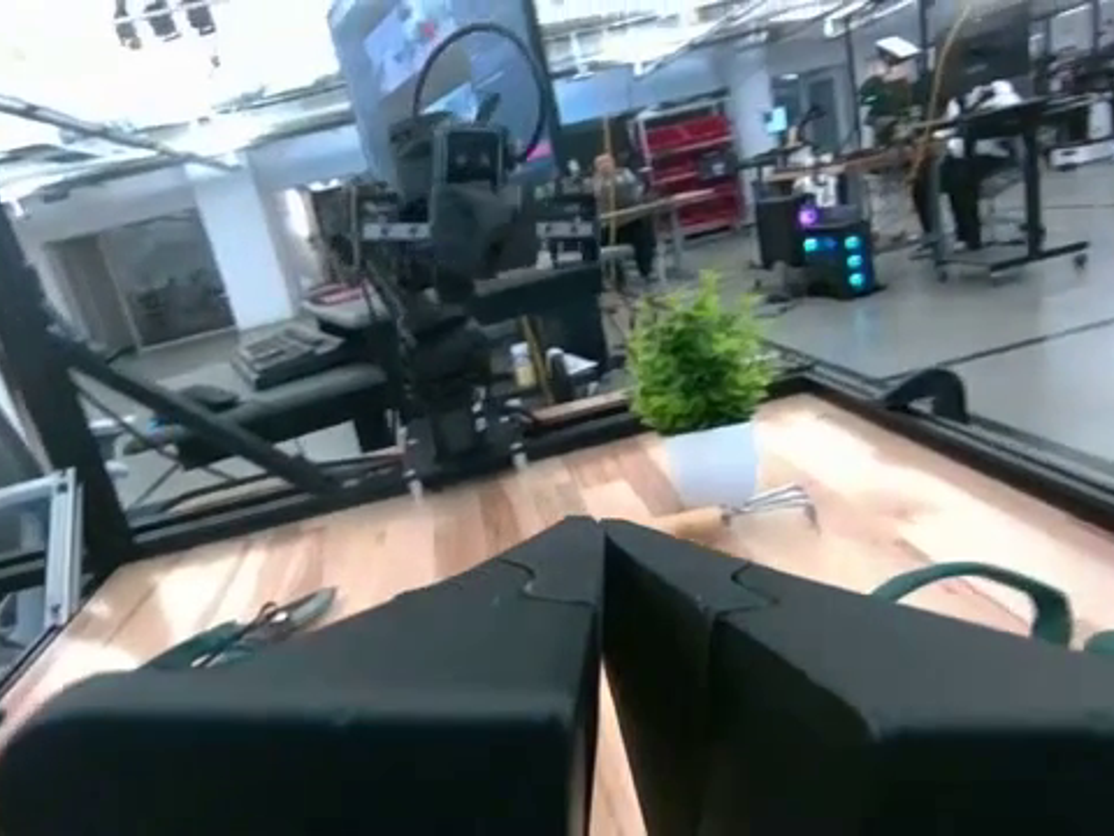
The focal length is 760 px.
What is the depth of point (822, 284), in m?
4.949
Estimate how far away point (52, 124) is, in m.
4.377
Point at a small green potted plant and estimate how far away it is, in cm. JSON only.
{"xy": [699, 363], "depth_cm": 54.4}
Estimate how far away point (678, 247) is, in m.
5.170
